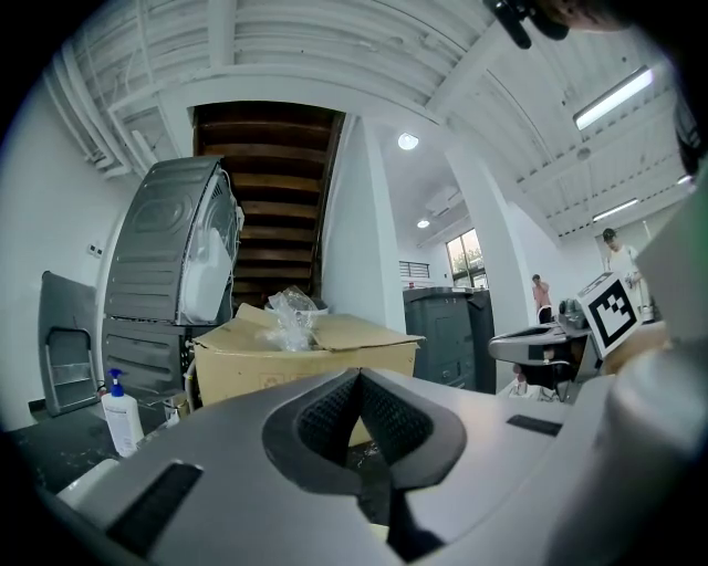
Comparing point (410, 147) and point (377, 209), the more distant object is point (410, 147).
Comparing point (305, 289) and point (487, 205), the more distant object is point (305, 289).
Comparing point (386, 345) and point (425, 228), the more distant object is point (425, 228).
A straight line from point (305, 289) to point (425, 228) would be 567.9 cm long.
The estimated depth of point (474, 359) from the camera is 89.6 cm.
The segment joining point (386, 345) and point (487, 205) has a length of 125.0 cm.
